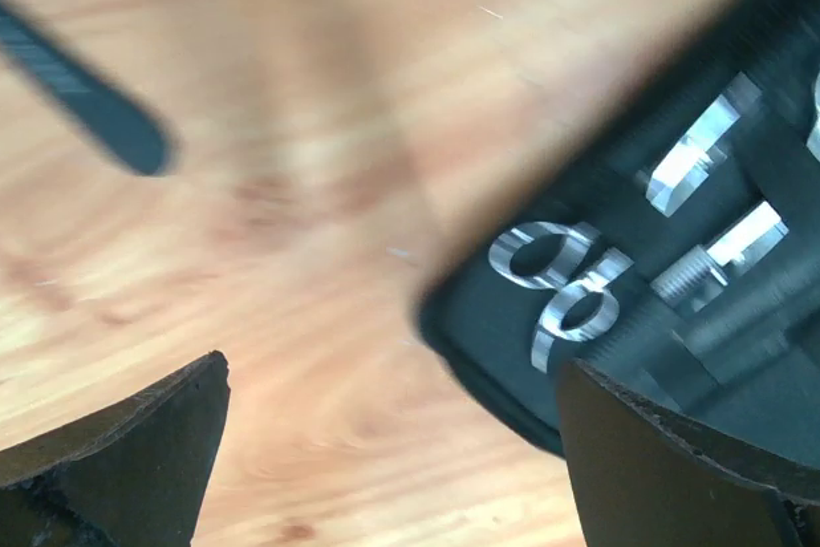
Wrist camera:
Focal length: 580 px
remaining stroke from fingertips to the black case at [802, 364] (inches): 1.7
